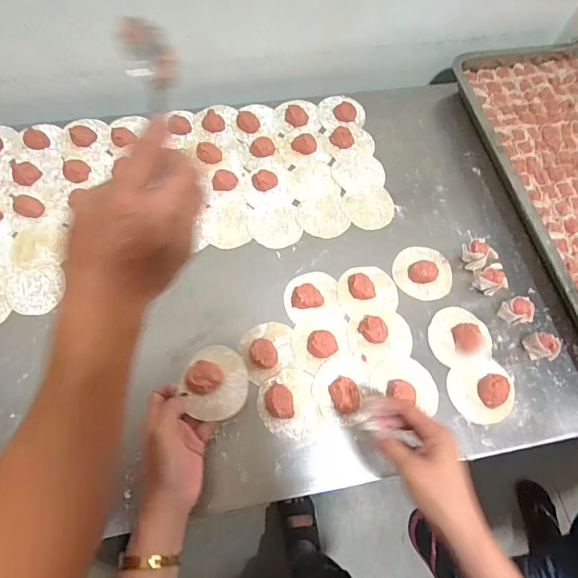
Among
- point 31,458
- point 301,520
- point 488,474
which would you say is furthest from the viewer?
point 488,474

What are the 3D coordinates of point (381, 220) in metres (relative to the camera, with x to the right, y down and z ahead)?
(0.138, -0.101, 0.596)

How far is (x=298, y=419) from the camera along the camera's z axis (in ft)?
1.56

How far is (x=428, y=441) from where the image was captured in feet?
1.18

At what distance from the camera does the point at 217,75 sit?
2.554 feet

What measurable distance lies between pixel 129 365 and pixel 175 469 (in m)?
0.12

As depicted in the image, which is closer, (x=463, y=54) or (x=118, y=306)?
(x=118, y=306)

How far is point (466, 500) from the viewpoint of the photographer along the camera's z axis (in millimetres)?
330

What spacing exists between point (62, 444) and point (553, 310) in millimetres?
600

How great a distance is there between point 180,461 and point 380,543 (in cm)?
101.2

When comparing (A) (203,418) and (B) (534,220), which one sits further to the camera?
(B) (534,220)

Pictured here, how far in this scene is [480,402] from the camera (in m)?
0.49

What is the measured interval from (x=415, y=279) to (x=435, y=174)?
0.641ft

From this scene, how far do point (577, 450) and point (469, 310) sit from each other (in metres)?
1.00

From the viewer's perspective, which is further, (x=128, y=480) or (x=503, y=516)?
(x=503, y=516)

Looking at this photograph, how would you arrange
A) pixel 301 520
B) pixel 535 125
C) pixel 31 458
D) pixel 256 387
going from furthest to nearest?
1. pixel 301 520
2. pixel 535 125
3. pixel 256 387
4. pixel 31 458

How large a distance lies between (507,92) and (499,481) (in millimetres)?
1097

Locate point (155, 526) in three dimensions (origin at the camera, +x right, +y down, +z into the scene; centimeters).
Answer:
(-11.2, 19.8, 33.4)

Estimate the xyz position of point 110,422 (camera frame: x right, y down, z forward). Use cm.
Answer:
(-13.3, 9.9, 29.8)

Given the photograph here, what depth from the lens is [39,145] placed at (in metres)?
0.61

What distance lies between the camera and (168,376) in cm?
49.3

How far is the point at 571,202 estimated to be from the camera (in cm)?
58.7

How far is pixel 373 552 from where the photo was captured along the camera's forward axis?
112.2cm
